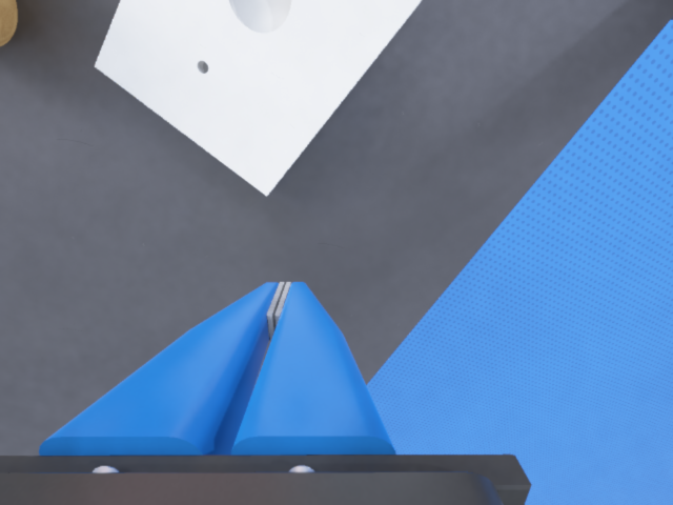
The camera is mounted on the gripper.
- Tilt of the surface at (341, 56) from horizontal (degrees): 0
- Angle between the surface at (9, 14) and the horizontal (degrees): 78
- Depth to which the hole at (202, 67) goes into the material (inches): 0.3
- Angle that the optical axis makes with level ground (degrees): 59
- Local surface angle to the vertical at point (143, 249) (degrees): 90
